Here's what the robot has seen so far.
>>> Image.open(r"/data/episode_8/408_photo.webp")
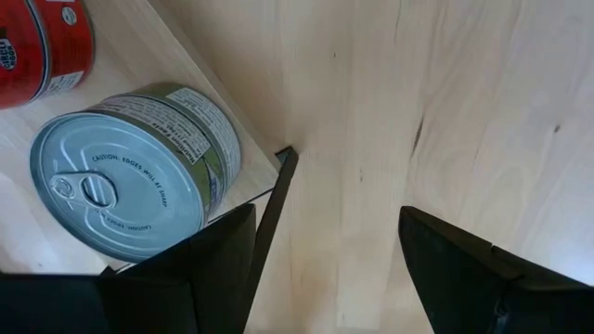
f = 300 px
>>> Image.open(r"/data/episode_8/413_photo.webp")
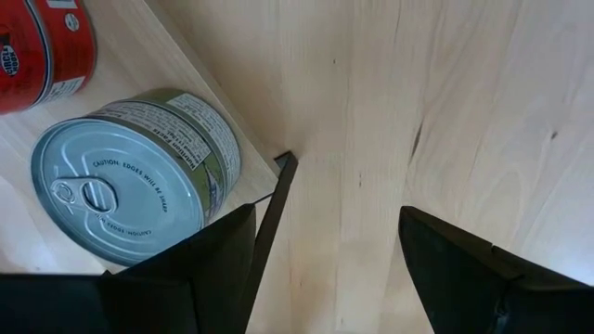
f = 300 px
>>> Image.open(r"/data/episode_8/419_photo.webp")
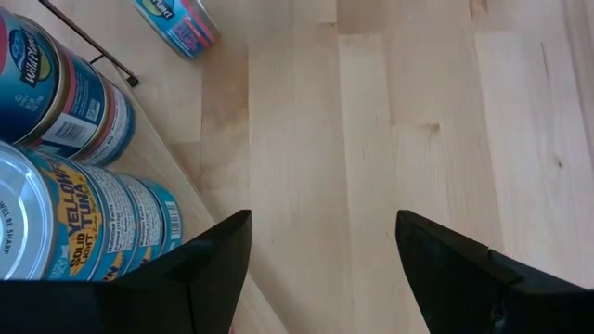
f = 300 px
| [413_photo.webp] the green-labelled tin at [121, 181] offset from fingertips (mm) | 95 to the left, then 2 up, then 34 forward |
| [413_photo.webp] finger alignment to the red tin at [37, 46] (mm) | 132 to the left, then 62 up |
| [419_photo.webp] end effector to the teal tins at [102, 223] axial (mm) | 28 |
